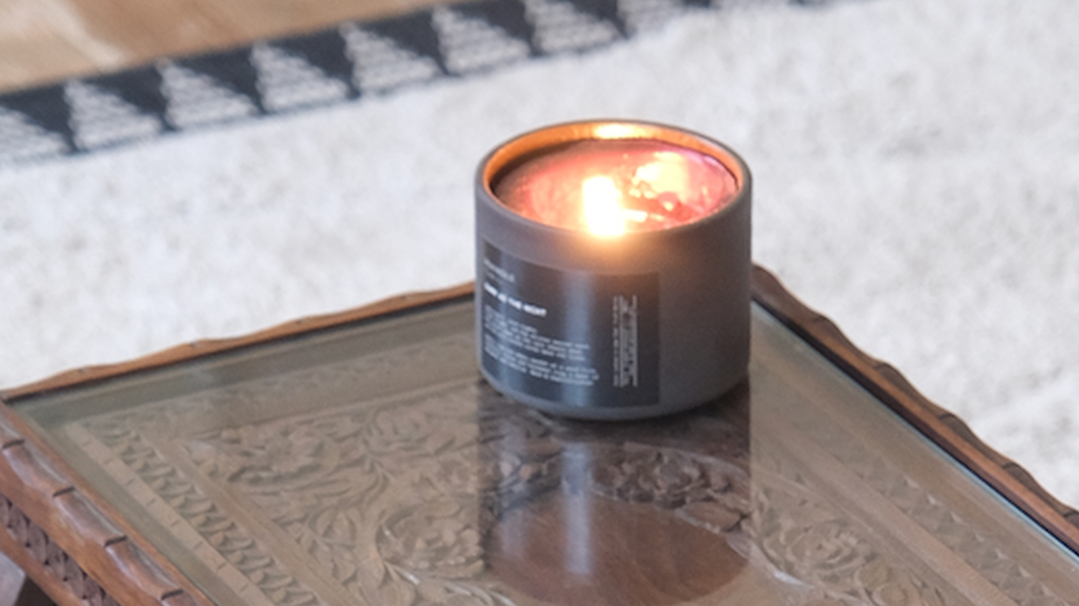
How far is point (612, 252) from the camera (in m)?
2.917
